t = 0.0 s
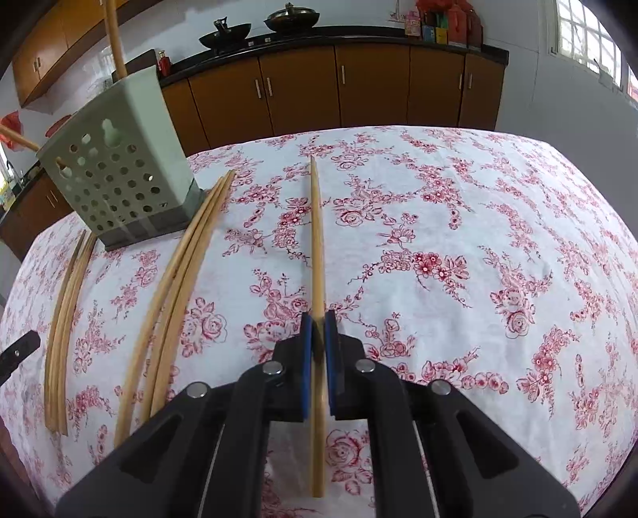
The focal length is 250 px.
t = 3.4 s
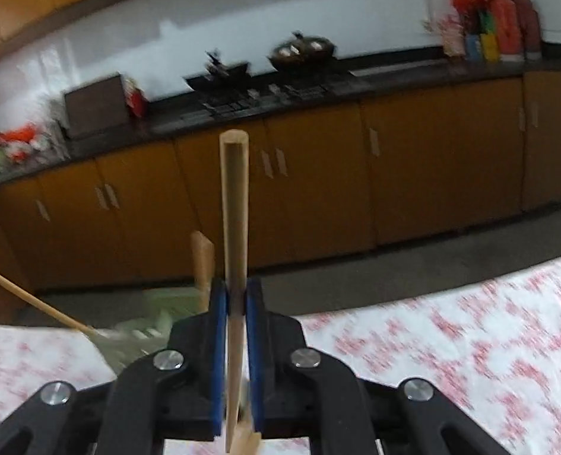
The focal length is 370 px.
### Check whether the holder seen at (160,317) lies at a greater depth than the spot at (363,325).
no

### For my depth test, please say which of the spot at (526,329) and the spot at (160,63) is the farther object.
the spot at (160,63)

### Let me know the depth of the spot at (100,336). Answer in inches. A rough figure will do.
~12 inches

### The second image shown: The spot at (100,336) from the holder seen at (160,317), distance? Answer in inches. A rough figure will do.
~3 inches

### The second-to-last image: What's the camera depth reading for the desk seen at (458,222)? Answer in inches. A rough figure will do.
~7 inches

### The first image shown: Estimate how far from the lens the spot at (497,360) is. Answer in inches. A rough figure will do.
~4 inches

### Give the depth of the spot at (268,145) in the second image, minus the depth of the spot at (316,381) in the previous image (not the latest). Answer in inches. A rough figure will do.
51 inches

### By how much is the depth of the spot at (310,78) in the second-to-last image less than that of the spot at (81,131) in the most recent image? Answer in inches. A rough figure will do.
33 inches

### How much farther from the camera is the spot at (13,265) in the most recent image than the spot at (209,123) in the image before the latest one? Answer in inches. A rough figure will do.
21 inches

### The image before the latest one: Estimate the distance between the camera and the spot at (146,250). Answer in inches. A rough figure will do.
~7 inches

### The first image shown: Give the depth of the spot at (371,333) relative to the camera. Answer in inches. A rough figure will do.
~5 inches

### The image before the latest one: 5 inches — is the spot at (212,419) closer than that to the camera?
yes

